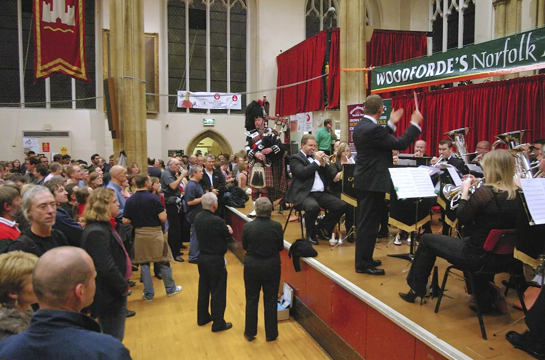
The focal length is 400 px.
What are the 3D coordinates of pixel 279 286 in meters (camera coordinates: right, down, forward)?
(0.09, 1.42, 5.32)

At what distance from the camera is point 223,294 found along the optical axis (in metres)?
4.42

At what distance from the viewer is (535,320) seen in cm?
244

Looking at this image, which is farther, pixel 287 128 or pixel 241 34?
pixel 241 34

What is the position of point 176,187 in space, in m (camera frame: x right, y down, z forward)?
(-1.63, 0.13, 6.79)

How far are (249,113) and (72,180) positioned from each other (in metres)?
2.85

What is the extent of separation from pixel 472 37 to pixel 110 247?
39.6 feet

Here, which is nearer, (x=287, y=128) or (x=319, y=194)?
(x=319, y=194)

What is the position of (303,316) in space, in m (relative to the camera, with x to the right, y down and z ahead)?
(0.36, 1.60, 4.68)

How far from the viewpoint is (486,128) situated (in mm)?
8210

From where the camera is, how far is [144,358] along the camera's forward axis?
156 inches

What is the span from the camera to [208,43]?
1501 cm

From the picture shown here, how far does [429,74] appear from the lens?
724cm

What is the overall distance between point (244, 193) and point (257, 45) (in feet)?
27.7

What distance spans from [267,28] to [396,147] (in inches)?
499

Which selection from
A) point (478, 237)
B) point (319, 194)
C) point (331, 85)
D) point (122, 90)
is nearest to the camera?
point (478, 237)

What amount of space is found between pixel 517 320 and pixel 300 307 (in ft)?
7.95

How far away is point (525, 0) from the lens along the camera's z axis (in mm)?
9416

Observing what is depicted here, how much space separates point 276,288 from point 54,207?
92.5 inches

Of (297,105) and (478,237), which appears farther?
(297,105)

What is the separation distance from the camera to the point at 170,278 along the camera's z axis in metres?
5.51

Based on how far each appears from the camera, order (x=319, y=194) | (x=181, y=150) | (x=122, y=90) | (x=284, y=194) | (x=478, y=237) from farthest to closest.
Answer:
(x=181, y=150), (x=122, y=90), (x=284, y=194), (x=319, y=194), (x=478, y=237)

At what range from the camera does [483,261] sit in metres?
2.85
